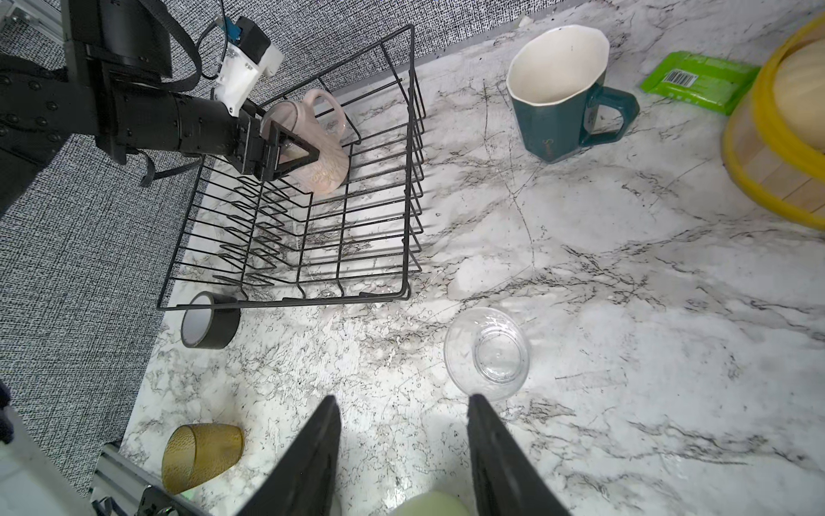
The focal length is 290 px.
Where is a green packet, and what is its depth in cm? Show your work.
Position in the image: (706, 81)
Endpoints: (693, 103), (706, 56)
Size in pixels = √((706 − 693)² + (103 − 56)²) = 49 px
Real size ≈ 4.9 cm
Depth = focal length × real size / size in pixels = 290 × 4.9 / 49 = 29.0 cm
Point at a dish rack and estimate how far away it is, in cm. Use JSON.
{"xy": [276, 246], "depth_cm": 55.9}
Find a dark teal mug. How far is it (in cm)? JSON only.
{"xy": [551, 88], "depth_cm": 31.1}
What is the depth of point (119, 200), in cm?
66.4
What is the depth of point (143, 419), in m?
0.576
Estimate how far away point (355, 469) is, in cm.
34.9
